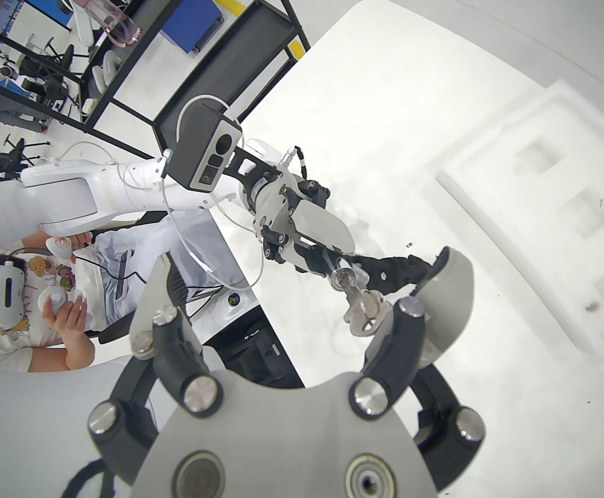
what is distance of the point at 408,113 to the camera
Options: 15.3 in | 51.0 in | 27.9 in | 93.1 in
15.3 in
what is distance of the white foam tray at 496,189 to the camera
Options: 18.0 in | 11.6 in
11.6 in
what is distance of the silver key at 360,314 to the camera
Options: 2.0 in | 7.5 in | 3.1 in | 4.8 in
4.8 in
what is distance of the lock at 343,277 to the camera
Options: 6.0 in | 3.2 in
6.0 in
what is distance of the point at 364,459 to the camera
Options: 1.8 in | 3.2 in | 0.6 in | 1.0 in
1.8 in
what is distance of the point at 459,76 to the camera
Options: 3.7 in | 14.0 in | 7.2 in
14.0 in
